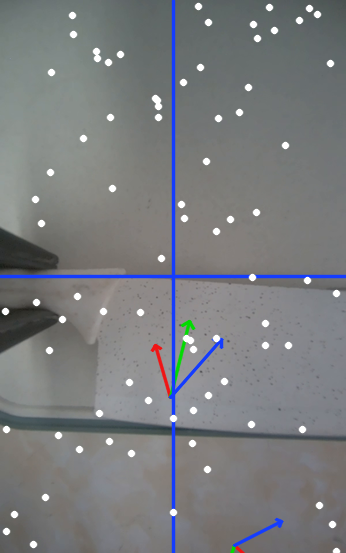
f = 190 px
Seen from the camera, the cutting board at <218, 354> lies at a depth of 9.4 centimeters.
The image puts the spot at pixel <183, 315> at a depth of 9.2 centimeters.
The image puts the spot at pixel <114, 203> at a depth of 9.7 centimeters.
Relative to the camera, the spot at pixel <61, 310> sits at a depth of 7.9 centimeters.
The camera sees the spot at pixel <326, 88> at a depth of 8.7 centimeters.
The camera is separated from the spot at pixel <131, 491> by 11.0 centimeters.
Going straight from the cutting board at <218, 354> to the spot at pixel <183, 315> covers 2.5 centimeters.
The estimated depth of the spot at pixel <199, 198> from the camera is 9.4 centimeters.
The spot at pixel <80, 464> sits 11.2 centimeters from the camera.
